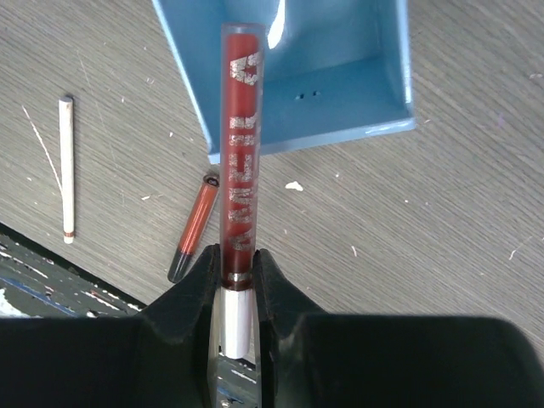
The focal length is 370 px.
**Question:** How far is the red gloss tube at [240, 144] from where the picture was taken?
**Answer:** about 11.4 cm

**Question:** Compute the depth of the white pencil at [66, 165] in camera coordinates.
**Answer:** about 24.4 cm

**Question:** Is the point at [155, 49] nearer than 10 cm to the camera or not? True or false?
**Answer:** false

**Question:** Answer this for the image: the open blue drawer at [365, 102] closer to the camera than the point at [117, 258]? True or false?
**Answer:** true

**Question:** Give me the range from the camera to the point at [283, 74].
**Answer:** about 19.2 cm

**Question:** Can you measure the red gloss tube at [240, 144] to the white pencil at [66, 165]?
**Answer:** about 18.6 cm

**Question:** More than 60 cm between the camera and the point at [174, 236]? True or false?
**Answer:** false

